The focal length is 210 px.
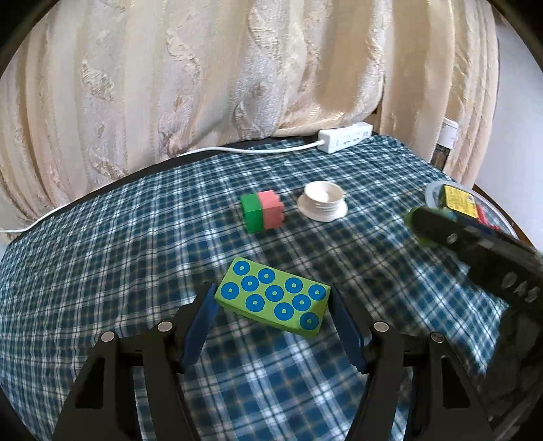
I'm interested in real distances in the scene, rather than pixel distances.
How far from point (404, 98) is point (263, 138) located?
45.3cm

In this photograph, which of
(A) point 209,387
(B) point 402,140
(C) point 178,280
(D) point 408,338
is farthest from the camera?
(B) point 402,140

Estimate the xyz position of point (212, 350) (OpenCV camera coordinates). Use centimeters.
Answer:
(-4.7, 9.5, 14.0)

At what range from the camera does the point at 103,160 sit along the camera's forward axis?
310 mm

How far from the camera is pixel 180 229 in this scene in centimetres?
23.9

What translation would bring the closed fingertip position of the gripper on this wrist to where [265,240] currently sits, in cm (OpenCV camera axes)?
(-0.7, -2.3, 9.5)

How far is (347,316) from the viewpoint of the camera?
0.085 meters

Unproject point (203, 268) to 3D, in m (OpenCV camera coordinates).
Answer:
(-0.069, 0.038, 0.199)

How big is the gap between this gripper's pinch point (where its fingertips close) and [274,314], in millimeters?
32

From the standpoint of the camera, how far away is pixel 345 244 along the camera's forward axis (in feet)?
0.712

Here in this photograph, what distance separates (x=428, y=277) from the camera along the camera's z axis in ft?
0.579

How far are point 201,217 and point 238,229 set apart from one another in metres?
0.056

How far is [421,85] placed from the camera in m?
0.363

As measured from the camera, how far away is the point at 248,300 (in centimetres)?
10.5

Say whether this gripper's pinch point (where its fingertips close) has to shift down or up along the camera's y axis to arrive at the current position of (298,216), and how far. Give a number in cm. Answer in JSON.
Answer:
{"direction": "up", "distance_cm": 5.1}

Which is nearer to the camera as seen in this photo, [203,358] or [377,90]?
[203,358]

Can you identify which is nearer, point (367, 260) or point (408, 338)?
point (408, 338)

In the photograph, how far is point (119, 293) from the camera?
17.1 cm

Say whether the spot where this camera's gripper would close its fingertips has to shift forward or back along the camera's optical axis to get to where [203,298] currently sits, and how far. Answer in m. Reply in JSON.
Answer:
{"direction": "back", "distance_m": 0.035}

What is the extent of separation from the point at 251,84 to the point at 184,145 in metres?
0.182

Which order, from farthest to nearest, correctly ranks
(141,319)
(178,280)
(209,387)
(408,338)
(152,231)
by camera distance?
1. (152,231)
2. (178,280)
3. (141,319)
4. (209,387)
5. (408,338)

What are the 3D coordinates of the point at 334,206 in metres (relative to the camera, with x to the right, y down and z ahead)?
(0.074, -0.028, 0.238)

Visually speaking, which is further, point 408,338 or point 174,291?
point 174,291

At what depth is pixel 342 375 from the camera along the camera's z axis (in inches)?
4.79

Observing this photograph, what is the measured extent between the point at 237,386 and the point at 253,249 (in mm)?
135

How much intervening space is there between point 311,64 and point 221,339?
1.676 feet

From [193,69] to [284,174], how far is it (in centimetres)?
26.3
